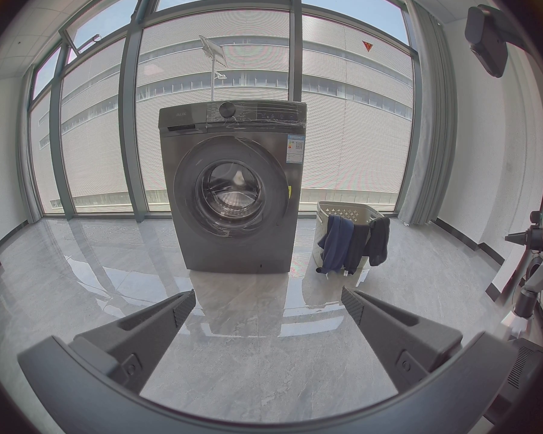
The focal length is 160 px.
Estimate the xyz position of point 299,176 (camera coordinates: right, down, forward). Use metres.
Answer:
(0.112, -0.162, 0.615)

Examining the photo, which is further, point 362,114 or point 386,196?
point 386,196

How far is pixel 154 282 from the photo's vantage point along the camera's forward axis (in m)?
0.692

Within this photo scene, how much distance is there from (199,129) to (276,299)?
2.624ft

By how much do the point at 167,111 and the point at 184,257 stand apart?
699 mm

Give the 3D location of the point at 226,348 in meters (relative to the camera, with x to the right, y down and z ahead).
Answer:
(-0.163, 0.496, 0.469)

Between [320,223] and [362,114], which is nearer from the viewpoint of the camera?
[320,223]

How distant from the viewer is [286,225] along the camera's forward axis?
2.327ft

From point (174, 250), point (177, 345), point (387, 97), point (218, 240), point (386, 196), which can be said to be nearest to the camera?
point (177, 345)

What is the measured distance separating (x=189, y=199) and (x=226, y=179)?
0.578ft

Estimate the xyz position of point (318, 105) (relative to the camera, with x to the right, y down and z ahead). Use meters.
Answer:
(0.418, -0.961, 1.152)

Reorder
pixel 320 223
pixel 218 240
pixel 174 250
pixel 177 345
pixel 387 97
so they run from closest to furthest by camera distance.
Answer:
pixel 177 345 < pixel 218 240 < pixel 320 223 < pixel 174 250 < pixel 387 97

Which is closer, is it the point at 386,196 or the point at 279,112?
the point at 279,112

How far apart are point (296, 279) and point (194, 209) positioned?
62.6 centimetres

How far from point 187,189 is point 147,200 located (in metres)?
1.210

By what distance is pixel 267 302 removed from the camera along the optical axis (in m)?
0.682

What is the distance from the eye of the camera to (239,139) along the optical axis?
53.5 cm

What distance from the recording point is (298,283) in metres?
0.790

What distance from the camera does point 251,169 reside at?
23.16 inches

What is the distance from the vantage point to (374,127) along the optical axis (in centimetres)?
126.3

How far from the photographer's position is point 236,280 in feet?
2.585

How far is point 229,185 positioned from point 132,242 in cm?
104.2

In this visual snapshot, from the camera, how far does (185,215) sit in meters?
0.621
